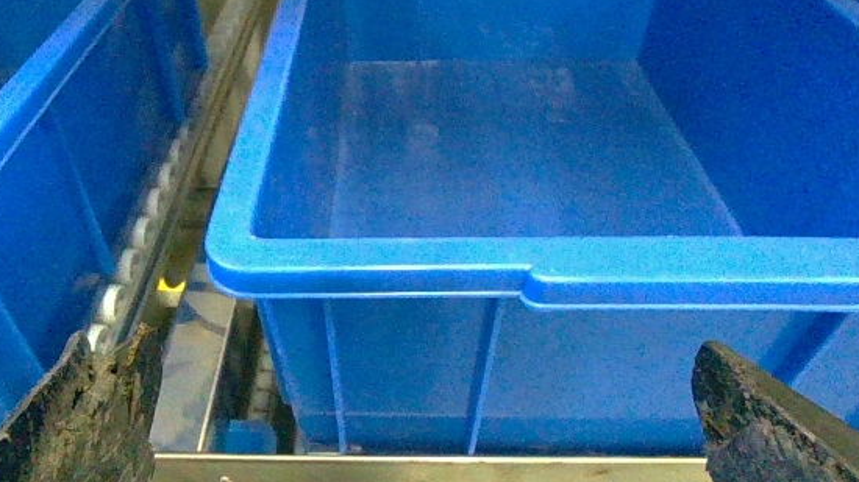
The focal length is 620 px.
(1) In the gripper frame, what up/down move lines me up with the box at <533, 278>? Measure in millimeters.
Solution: Down 57 mm
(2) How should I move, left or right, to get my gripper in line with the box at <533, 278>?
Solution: Right
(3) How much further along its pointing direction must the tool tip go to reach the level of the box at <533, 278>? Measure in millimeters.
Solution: Roughly 100 mm
